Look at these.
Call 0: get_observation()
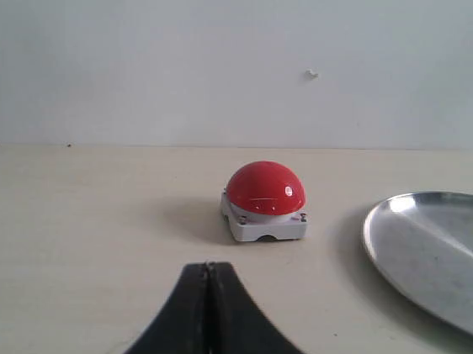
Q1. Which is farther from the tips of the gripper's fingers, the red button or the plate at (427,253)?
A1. the plate

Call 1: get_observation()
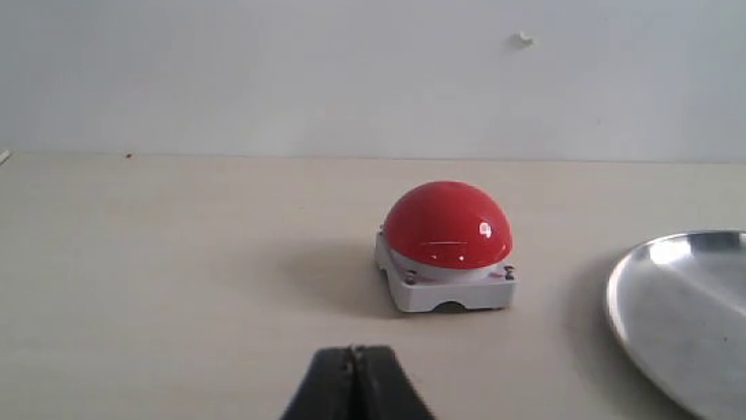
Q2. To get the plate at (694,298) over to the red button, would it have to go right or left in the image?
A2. left

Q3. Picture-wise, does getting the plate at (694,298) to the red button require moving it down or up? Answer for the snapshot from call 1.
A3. up

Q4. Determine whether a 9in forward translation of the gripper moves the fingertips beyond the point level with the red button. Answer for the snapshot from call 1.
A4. no

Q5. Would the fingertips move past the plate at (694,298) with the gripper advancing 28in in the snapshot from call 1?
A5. yes

